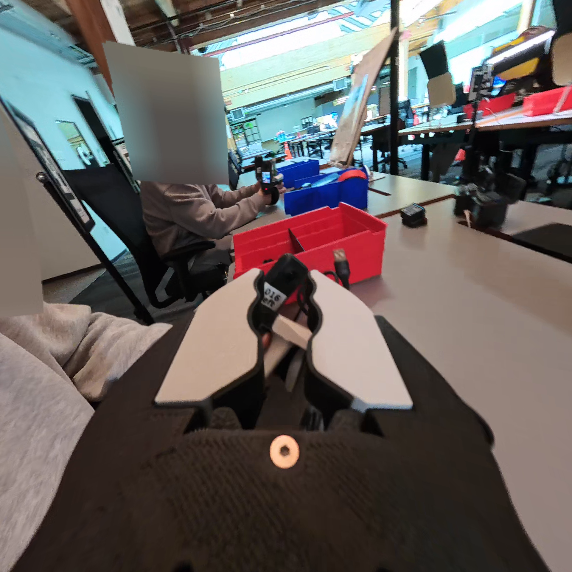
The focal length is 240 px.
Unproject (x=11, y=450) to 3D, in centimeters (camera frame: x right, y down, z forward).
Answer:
(-24.4, 14.6, 21.3)

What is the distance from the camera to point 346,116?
3.652 feet

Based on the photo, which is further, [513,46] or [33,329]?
[513,46]

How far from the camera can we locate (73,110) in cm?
384.2

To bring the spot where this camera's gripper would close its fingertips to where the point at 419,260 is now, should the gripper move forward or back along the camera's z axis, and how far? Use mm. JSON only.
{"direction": "forward", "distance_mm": 339}

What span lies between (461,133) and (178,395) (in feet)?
9.004

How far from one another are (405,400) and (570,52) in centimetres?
222.9

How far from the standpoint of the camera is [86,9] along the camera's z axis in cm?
120.5

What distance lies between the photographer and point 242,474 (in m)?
0.047

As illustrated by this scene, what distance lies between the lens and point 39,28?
318.5 cm

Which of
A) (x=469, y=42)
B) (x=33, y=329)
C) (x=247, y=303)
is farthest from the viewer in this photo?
(x=469, y=42)

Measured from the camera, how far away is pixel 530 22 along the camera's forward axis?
13.142 ft

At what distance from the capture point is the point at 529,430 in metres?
0.218

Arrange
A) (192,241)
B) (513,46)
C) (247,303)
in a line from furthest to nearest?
(513,46) → (192,241) → (247,303)

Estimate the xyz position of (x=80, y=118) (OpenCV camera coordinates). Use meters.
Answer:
(-3.374, -2.752, 3.941)

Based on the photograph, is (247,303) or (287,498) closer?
(287,498)

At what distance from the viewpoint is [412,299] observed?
0.397 metres

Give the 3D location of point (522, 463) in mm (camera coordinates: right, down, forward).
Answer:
(198, 149, 201)

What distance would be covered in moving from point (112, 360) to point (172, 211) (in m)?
0.739

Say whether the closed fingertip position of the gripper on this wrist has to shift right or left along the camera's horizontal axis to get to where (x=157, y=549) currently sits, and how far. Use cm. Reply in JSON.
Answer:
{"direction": "left", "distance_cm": 2.0}

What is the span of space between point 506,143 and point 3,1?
5279 millimetres

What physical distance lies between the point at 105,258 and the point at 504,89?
128.49 inches

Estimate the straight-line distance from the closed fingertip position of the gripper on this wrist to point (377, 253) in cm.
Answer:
34.3

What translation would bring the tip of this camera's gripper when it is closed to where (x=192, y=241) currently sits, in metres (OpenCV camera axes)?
(-0.425, -0.193, 0.941)

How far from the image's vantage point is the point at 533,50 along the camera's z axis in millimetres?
1399

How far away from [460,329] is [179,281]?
1.019 metres

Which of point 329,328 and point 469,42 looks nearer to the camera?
point 329,328
